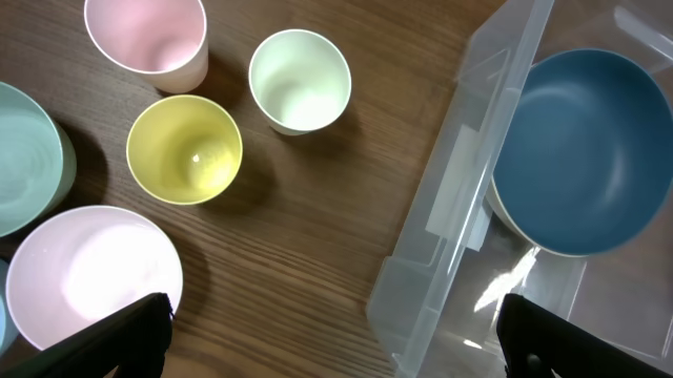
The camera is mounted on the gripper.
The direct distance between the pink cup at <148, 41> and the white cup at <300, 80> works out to 13.9 cm.
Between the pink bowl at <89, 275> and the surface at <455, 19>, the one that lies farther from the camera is the surface at <455, 19>.
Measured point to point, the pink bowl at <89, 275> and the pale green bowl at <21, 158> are 11.4 cm apart.
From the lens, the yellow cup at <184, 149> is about 31.0 cm away.
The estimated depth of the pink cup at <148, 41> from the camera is 30.4 cm.
